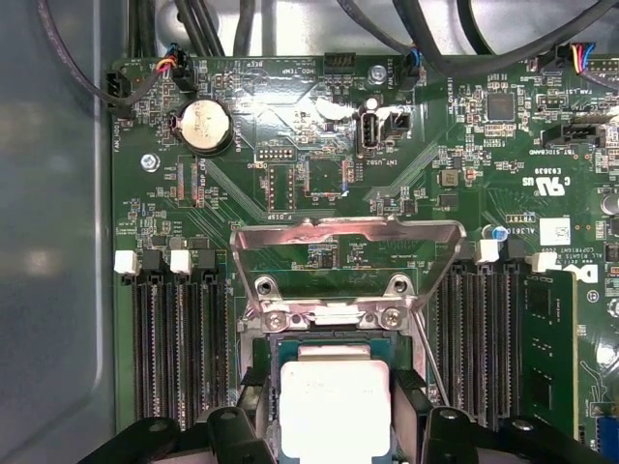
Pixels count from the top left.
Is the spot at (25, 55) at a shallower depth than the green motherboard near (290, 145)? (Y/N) Y.
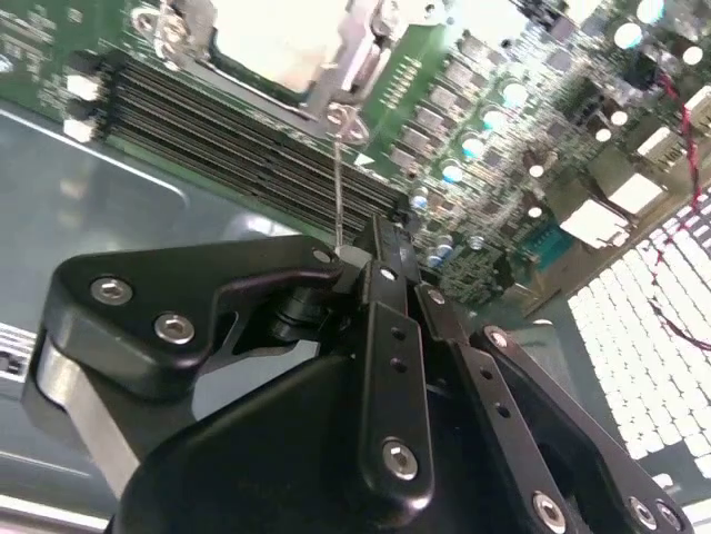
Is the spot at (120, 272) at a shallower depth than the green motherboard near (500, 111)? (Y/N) Y.
